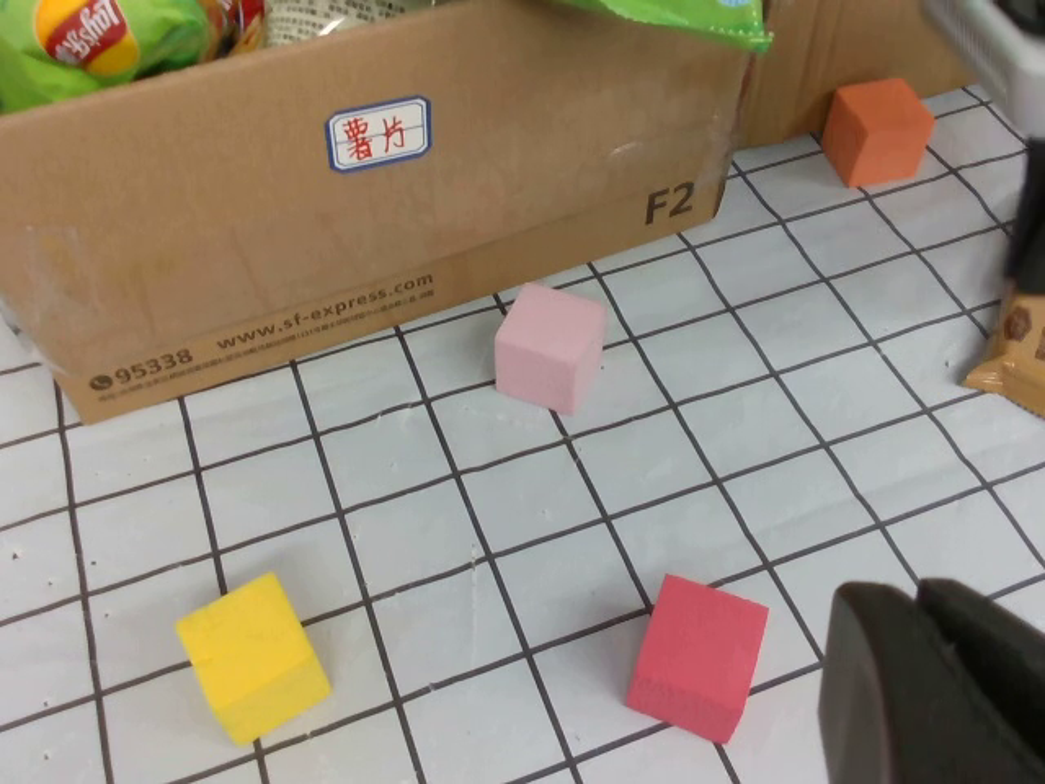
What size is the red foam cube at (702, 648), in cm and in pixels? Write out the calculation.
Real size: about 4.7 cm
Edge pixels: (677, 725), (721, 592)
Size in the image = sqrt((721 - 677)^2 + (725 - 592)^2) = 140 px
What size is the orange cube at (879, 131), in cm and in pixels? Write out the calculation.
Real size: about 5.3 cm
Edge pixels: (824, 140), (932, 124)
Size in the image = sqrt((932 - 824)^2 + (140 - 124)^2) = 109 px
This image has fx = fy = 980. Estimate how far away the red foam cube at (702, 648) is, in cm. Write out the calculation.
Depth = focal length * real size / size in the image = 980 * 4.7 / 140 = 32.9 cm
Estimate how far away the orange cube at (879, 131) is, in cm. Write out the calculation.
Depth = focal length * real size / size in the image = 980 * 5.3 / 109 = 47.7 cm
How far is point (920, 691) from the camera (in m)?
0.087
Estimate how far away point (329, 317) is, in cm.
42.4
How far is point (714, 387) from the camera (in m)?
0.428
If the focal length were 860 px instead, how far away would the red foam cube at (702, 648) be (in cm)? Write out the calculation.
Depth = focal length * real size / size in the image = 860 * 4.7 / 140 = 28.9 cm
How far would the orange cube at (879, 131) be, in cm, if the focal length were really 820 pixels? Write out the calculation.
Depth = focal length * real size / size in the image = 820 * 5.3 / 109 = 39.9 cm
